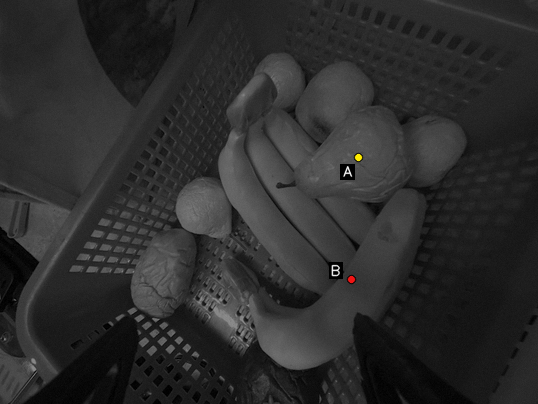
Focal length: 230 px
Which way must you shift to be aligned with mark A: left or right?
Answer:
Right
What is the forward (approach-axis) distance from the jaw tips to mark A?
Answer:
8.9 cm
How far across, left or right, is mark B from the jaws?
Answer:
Right 7.3 cm
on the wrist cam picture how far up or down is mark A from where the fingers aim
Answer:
Up 4.1 cm
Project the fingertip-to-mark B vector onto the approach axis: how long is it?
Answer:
4.8 cm
